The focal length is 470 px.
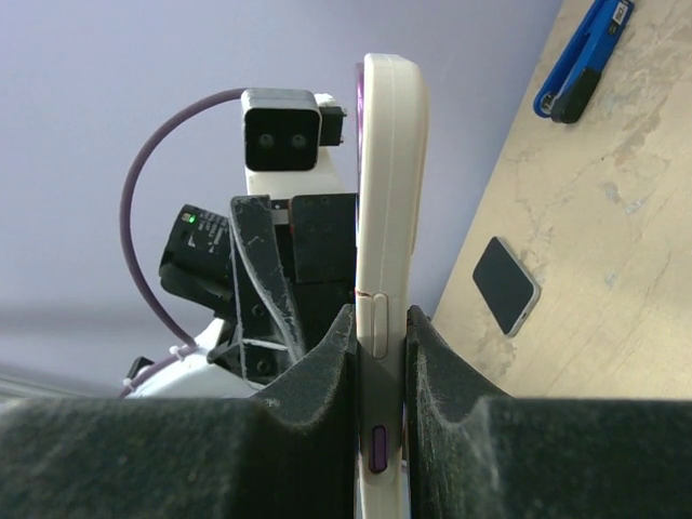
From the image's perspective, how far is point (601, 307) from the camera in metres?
0.407

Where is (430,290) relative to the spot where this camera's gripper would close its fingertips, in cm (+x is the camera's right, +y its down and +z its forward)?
(13.3, 3.5, 63.9)

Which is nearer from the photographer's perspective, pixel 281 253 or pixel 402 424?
pixel 402 424

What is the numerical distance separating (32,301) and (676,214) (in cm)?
82.7

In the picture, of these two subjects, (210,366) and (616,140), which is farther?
(616,140)

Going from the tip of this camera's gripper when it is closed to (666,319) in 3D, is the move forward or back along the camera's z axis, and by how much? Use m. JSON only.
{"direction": "forward", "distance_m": 0.187}

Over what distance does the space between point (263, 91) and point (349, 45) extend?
1.555 ft

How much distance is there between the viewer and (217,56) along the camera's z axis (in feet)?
2.218

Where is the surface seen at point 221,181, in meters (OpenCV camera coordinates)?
(-0.182, -0.115, 0.712)

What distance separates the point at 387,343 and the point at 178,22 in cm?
69.2

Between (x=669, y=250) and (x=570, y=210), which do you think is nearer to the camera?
(x=669, y=250)

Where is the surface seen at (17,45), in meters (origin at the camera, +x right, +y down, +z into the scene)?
(-0.425, -0.278, 0.650)

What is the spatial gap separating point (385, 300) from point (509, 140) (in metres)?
0.661

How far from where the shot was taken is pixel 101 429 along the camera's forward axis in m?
0.035

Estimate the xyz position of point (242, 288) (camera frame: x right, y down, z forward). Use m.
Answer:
(-0.054, 0.015, 0.255)

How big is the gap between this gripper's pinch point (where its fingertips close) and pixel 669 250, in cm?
32.2

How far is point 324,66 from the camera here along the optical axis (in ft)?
2.265

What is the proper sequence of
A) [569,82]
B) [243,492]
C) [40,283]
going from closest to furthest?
[243,492] → [569,82] → [40,283]

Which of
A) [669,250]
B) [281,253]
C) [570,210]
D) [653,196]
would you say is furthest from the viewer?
[570,210]

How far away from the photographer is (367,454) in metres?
0.113

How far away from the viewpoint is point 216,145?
700 mm

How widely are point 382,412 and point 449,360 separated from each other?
2.6cm

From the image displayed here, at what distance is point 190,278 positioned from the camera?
1.091 ft

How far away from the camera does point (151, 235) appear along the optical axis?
0.725 m

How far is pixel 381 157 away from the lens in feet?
0.319

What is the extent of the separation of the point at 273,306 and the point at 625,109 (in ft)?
1.428

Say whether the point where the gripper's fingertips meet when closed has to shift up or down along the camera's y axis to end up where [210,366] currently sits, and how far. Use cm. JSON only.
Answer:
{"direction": "down", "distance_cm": 7.4}
